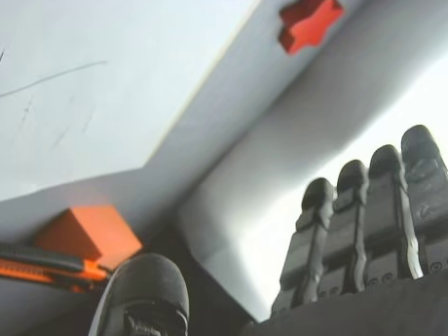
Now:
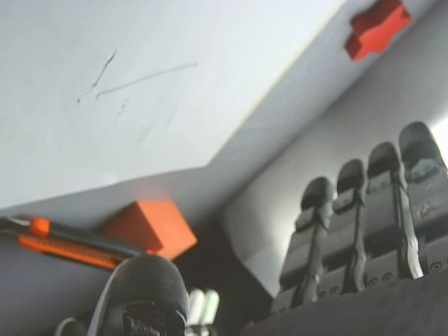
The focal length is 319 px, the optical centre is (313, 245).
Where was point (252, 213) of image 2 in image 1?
[206, 214]
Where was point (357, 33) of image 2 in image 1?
[288, 25]
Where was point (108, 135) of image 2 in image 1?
[16, 141]
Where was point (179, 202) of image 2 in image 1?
[121, 206]
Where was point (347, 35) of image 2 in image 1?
[278, 27]
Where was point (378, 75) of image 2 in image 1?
[320, 68]
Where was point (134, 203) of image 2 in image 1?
[67, 210]
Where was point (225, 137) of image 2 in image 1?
[159, 137]
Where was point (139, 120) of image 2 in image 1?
[50, 123]
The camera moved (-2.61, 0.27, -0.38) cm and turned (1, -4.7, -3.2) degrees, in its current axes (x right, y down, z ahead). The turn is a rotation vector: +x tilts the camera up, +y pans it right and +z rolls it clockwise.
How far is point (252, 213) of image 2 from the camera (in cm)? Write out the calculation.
Same point in image 1: (206, 214)
Lens distortion: small
Without the rotation = (206, 214) rotated by (-1, 4.7, 3.2) degrees = (236, 215)
Disparity in x = 236 − 252 = -16 px
Pixels from centre = 236 − 313 = -77 px
Depth = (focal length × move right − pixels from centre × move ahead) ÷ disparity = (319 × (-2.61) − (-77) × (-0.38)) ÷ (-16) = (-832.59 − 29.26) ÷ (-16) = -861.85 ÷ (-16) = 53.9 cm
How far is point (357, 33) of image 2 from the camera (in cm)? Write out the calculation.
Same point in image 1: (288, 25)
Lens distortion: small
Without the rotation = (288, 25) rotated by (-1, 4.7, 3.2) degrees = (326, 33)
Disparity in x = 326 − 357 = -31 px
Pixels from centre = 326 − 313 = 13 px
Depth = (focal length × move right − pixels from centre × move ahead) ÷ disparity = (319 × (-2.61) − 13 × (-0.38)) ÷ (-31) = (-832.59 − (-4.94)) ÷ (-31) = -827.65 ÷ (-31) = 26.7 cm
